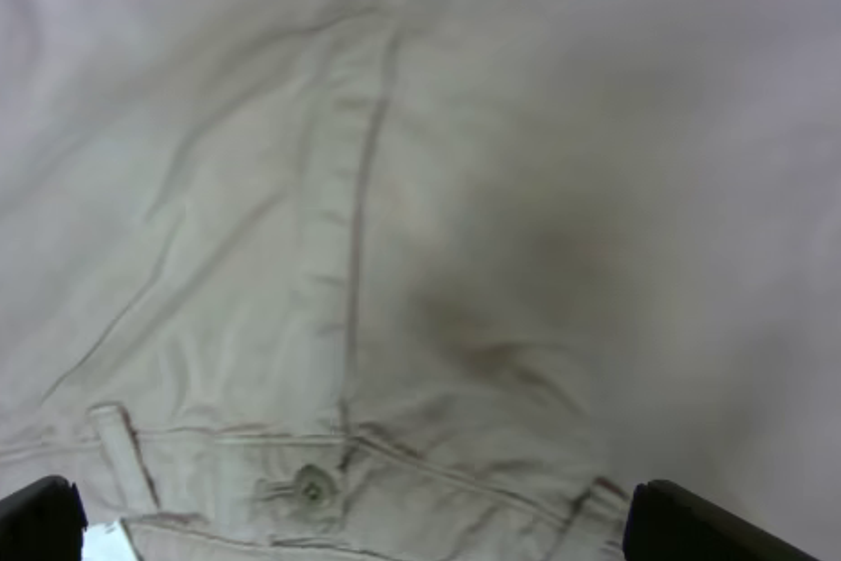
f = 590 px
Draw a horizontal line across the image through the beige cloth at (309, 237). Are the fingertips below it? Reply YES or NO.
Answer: YES
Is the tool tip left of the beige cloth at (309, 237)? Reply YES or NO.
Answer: NO
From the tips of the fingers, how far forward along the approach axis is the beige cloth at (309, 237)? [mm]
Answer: 139
